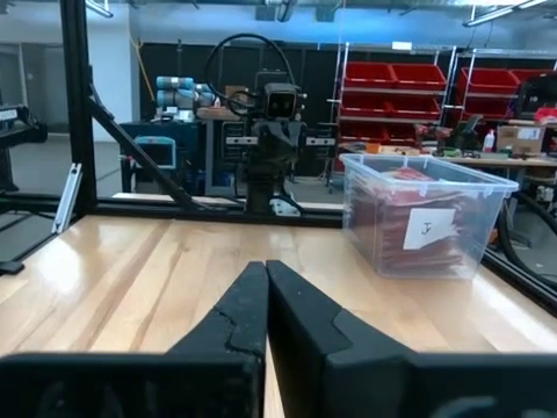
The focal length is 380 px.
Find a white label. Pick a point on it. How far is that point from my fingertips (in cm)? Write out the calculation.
Where the fingertips would meet: pixel (261, 275), depth ~ 10.9 cm
White label: pixel (431, 226), depth ~ 51.2 cm
Forward = object depth - fingertip depth = 51.2 - 10.9 = 40.3 cm
Right of the fingertips ~ 27.2 cm
Down from the fingertips ~ 0.3 cm
Straight-line distance = sqrt(forward**2 + right**2 + down**2) = sqrt(40.3**2 + 27.2**2 + 0.3**2) = 48.6 cm
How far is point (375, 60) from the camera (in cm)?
445.1
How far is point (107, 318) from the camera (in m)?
0.424
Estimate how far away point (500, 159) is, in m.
2.948
